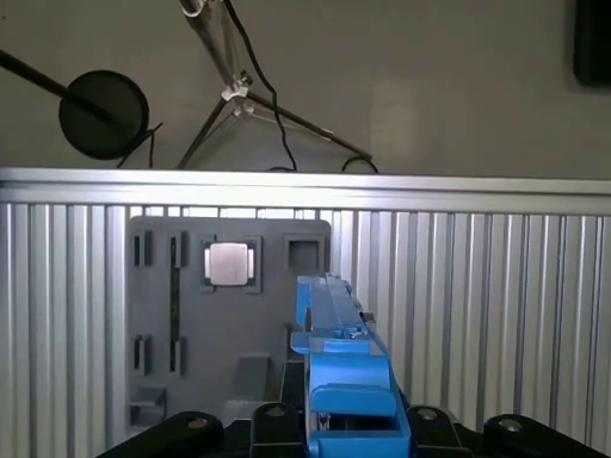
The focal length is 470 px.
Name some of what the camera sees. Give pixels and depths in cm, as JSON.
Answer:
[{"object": "disk", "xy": [334, 346], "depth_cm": 11.5}]

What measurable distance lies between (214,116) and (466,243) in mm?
665

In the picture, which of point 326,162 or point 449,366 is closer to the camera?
point 449,366

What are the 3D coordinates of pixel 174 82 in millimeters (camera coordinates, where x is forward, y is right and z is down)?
(1291, -365, -407)

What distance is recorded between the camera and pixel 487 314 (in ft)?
1.642

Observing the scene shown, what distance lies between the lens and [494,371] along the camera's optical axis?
503mm

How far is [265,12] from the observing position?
128.8cm

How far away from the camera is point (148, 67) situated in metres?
1.287

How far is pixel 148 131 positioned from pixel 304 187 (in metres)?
0.933

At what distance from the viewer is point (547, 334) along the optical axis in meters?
0.503

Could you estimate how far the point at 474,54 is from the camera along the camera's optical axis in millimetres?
1321

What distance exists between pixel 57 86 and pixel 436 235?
897 mm

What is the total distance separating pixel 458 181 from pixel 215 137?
0.910 meters

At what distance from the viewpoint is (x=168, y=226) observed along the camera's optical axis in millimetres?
474

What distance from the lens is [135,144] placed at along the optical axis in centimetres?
127.9

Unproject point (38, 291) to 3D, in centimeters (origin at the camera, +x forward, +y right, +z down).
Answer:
(48.0, -28.0, 6.6)

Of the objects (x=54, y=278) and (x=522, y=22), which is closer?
(x=54, y=278)
